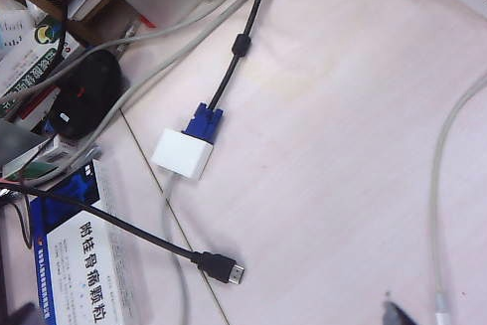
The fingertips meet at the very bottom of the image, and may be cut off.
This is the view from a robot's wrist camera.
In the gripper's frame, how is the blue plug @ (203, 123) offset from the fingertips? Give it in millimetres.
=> In the gripper frame, the offset from the fingertips to the blue plug @ (203, 123) is 44 mm to the left, 131 mm down and 336 mm forward.
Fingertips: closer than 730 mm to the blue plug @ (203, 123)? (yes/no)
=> Yes.
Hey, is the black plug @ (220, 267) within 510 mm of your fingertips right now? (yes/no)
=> Yes.
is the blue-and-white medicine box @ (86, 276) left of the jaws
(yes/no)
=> Yes.
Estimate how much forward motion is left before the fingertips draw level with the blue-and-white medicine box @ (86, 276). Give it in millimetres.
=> 250 mm more.
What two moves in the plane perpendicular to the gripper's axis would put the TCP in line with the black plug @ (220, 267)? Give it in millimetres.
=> To center the black plug @ (220, 267) on the tool axis, the gripper moves 21 mm to the left and 206 mm down.
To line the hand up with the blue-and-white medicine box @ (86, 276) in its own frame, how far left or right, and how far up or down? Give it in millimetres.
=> Move 153 mm to the left and 252 mm down.
